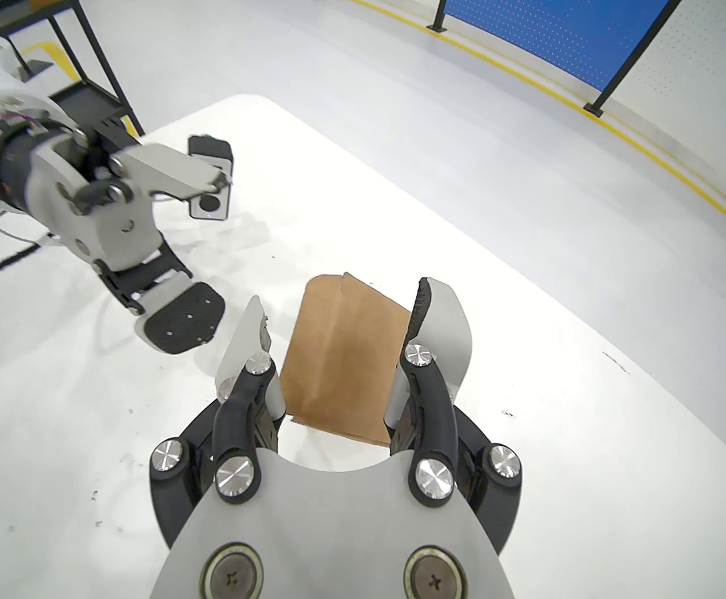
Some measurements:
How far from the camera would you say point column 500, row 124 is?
Around 58.4 in.

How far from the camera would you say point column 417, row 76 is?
Around 63.8 in.

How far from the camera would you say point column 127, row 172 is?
Around 4.9 in.

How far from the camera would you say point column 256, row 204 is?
Around 12.9 in.

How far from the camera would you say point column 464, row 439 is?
Around 2.8 in.

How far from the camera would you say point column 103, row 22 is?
Around 68.0 in.

